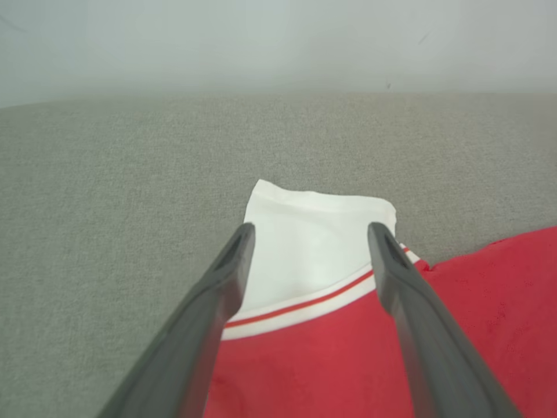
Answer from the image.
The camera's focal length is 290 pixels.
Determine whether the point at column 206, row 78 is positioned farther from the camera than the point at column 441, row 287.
yes
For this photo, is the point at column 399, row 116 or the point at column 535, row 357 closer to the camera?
the point at column 535, row 357
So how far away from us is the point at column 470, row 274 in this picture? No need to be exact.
20 cm
